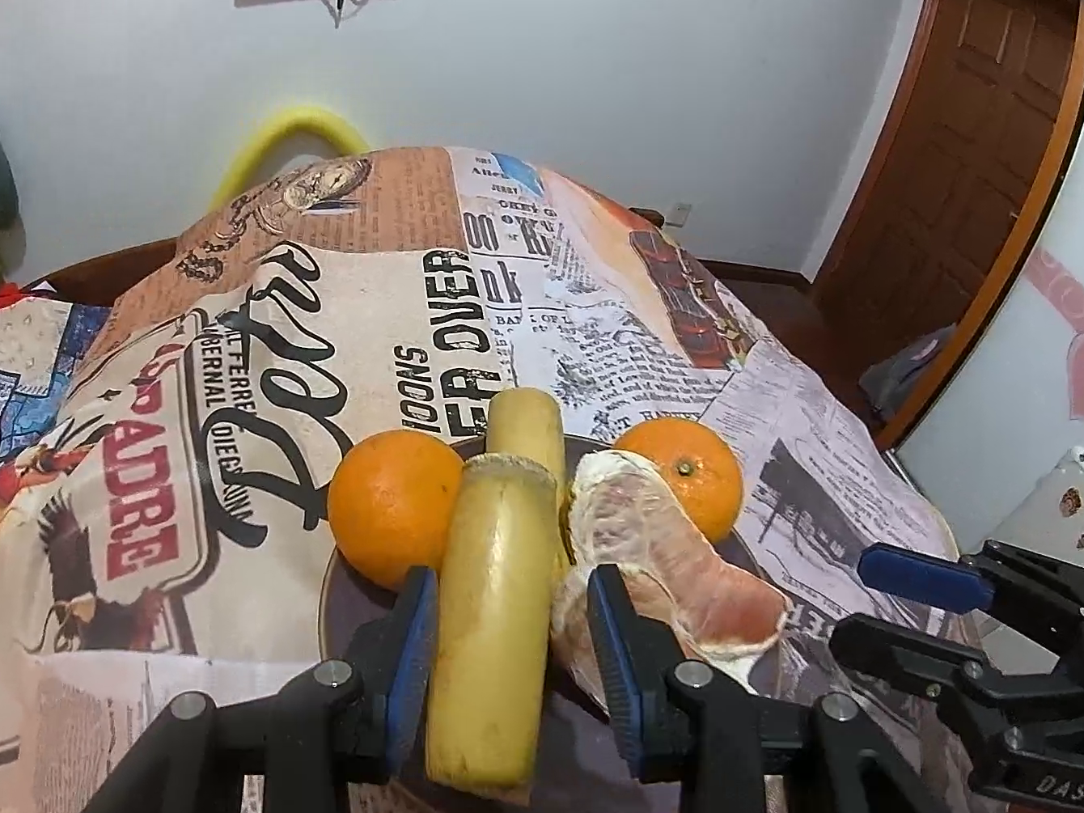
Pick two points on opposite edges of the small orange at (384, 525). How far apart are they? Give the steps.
True span ≈ 5.7 cm
Opposite edges: (371, 581), (407, 429)
Span in pixels = √((407 − 371)² + (581 − 429)²) = 156 px
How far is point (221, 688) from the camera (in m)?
0.146
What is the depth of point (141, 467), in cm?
19.9
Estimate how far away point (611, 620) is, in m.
0.095
